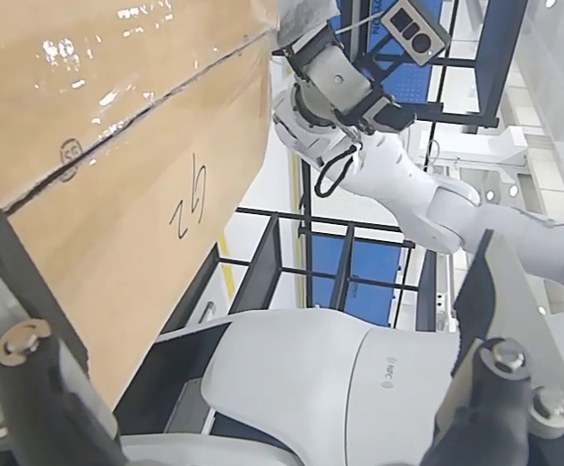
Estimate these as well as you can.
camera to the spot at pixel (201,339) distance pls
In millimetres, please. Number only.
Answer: 691
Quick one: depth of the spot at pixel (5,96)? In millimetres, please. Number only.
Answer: 108
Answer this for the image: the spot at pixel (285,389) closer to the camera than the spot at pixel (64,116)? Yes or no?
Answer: no
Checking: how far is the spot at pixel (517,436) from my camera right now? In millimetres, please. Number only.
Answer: 73
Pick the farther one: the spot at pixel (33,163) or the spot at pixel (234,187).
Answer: spot at pixel (234,187)
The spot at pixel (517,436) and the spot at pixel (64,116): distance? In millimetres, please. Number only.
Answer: 143
